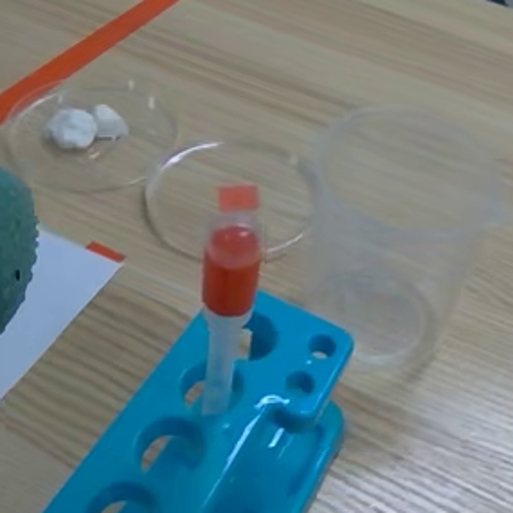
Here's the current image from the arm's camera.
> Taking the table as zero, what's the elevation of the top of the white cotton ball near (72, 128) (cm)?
1.6
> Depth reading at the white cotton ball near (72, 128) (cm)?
37.7
